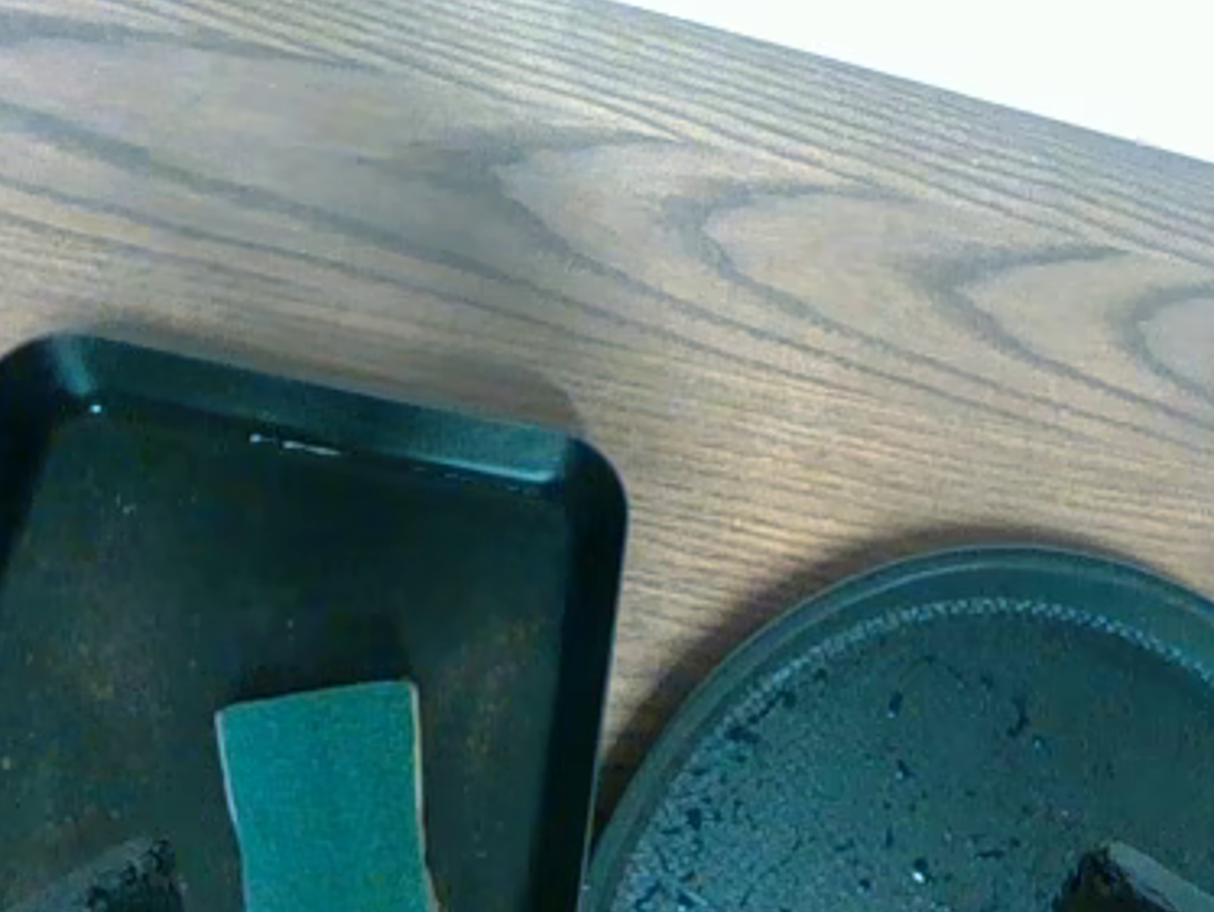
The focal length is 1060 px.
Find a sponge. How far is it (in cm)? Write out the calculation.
Location: (332, 858)
Opposite edges: (241, 876), (422, 854)
Size in the image = √((422 - 241)² + (876 - 854)²) = 182 px
Physical size ≈ 4.8 cm
Distance from the camera = focal length · physical size / size in the image = 1060 · 4.8 / 182 = 28.0 cm
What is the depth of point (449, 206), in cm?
39.6
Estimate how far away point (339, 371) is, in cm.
36.5
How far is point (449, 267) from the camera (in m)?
0.388
